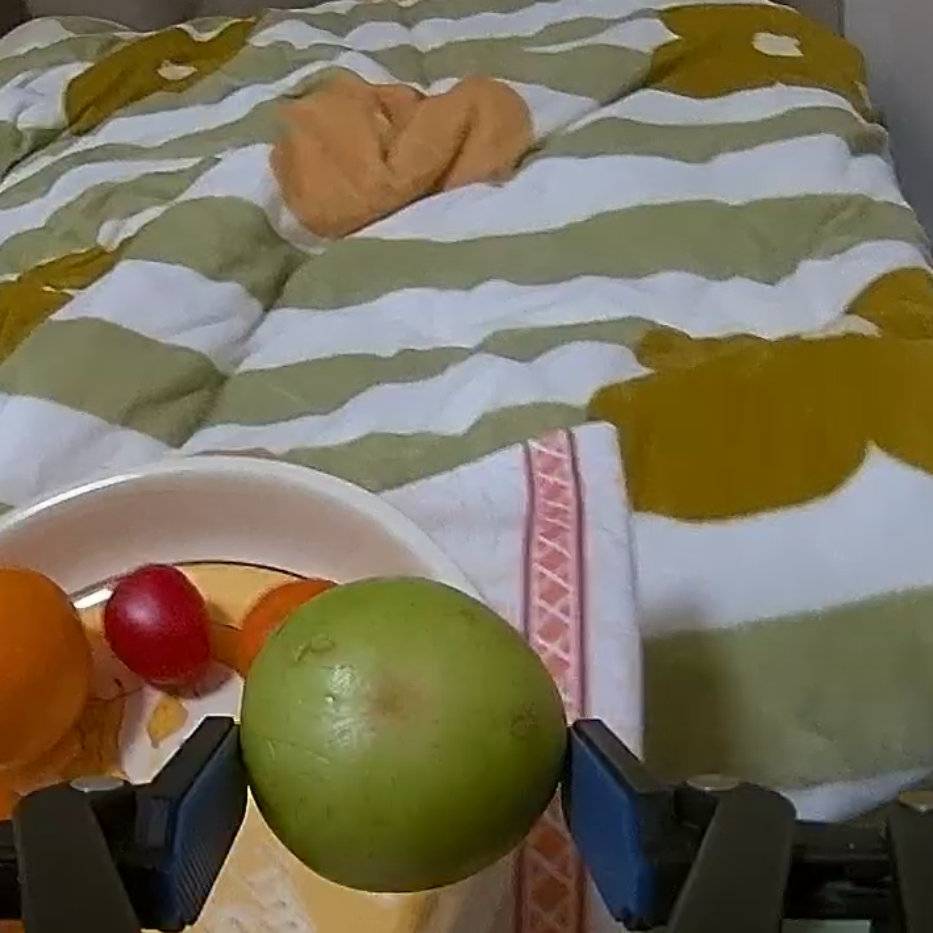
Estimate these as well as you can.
<question>Estimate the green apple seen at [400, 732]'s real width, not how big it looks in the image.</question>
<answer>1.7 inches</answer>
<question>what depth is the green apple seen at [400, 732] at</question>
<answer>4.8 inches</answer>
<question>Measure the small red fruit seen at [153, 613] to the striped quilt seen at [386, 240], straight line.</question>
<answer>21.4 inches</answer>
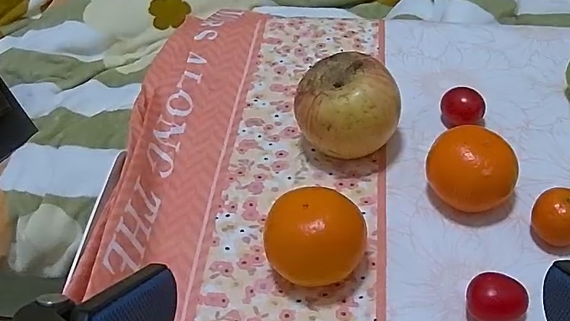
<question>Estimate the large orange seen at [469, 162]'s real width, not how big it looks in the image.</question>
<answer>2.3 inches</answer>
<question>what depth is the red tomato seen at [495, 298] at</question>
<answer>11.7 inches</answer>
<question>Measure the large orange seen at [469, 162] to the red tomato seen at [495, 298], straight line.</question>
<answer>3.4 inches</answer>
